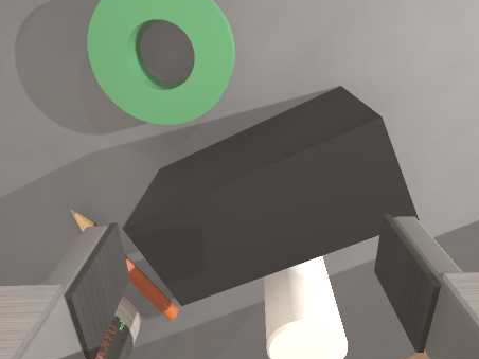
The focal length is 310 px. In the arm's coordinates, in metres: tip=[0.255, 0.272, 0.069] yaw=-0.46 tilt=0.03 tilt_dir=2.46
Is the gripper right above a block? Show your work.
Block: at (270, 197)
Spot straight below the gripper: (251, 203)
Gap right in the image ≈ 0.008 m
Gap up in the image ≈ 0.003 m
Image right, in the arm's axes = (cos(yaw), sin(yaw)) = (cos(-0.46), sin(-0.46)) = (0.896, -0.444)
Image up, in the arm's axes = (-sin(yaw), cos(yaw)) = (0.444, 0.896)
Move = gap right × image right + gap up × image up = 0.008 × (0.896, -0.444) + 0.003 × (0.444, 0.896) = (0.009, -0.001) m
Goal = tip + move = (0.255, 0.272) + (0.009, -0.001) = (0.264, 0.271) m
Length of the move = √(0.009² + (-0.001)²) = 0.009 m
Lined up (within 0.02 m)? 0.009 < 0.02, so yes
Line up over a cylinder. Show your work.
Cylinder: at (303, 318)
Spot straight below the gripper: (251, 203)
Gap right in the image ≈ 0.020 m
Gap up in the image ≈ -0.043 m
Image right, in the arm's axes = (cos(yaw), sin(yaw)) = (cos(-0.46), sin(-0.46)) = (0.896, -0.444)
Image up, in the arm's axes = (-sin(yaw), cos(yaw)) = (0.444, 0.896)
Move = gap right × image right + gap up × image up = 0.020 × (0.896, -0.444) + (-0.043) × (0.444, 0.896) = (-0.001, -0.047) m
Goal = tip + move = (0.255, 0.272) + (-0.001, -0.047) = (0.254, 0.225) m
Length of the move = √((-0.001)² + (-0.047)²) = 0.047 m
Lined up before moving (within 0.02 m)? 0.047 ≥ 0.02, so no
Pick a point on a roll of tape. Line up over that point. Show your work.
Roll of tape: at (127, 64)
Spot straight below the gripper: (251, 203)
Gap right in the image ≈ -0.057 m
Gap up in the image ≈ 0.053 m
Image right, in the arm's axes = (cos(yaw), sin(yaw)) = (cos(-0.46), sin(-0.46)) = (0.896, -0.444)
Image up, in the arm's axes = (-sin(yaw), cos(yaw)) = (0.444, 0.896)
Move = gap right × image right + gap up × image up = -0.057 × (0.896, -0.444) + 0.053 × (0.444, 0.896) = (-0.028, 0.073) m
Goal = tip + move = (0.255, 0.272) + (-0.028, 0.073) = (0.227, 0.345) m
Length of the move = √((-0.028)² + 0.073²) = 0.078 m
Lined up before moving (within 0.02 m)? 0.078 ≥ 0.02, so no
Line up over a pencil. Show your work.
Pencil: at (139, 279)
Spot straight below the gripper: (251, 203)
Gap right in the image ≈ -0.078 m
Gap up in the image ≈ -0.090 m
Image right, in the arm's axes = (cos(yaw), sin(yaw)) = (cos(-0.46), sin(-0.46)) = (0.896, -0.444)
Image up, in the arm's axes = (-sin(yaw), cos(yaw)) = (0.444, 0.896)
Move = gap right × image right + gap up × image up = -0.078 × (0.896, -0.444) + (-0.090) × (0.444, 0.896) = (-0.110, -0.046) m
Goal = tip + move = (0.255, 0.272) + (-0.110, -0.046) = (0.145, 0.226) m
Length of the move = √((-0.110)² + (-0.046)²) = 0.119 m
Lined up before moving (within 0.02 m)? 0.119 ≥ 0.02, so no
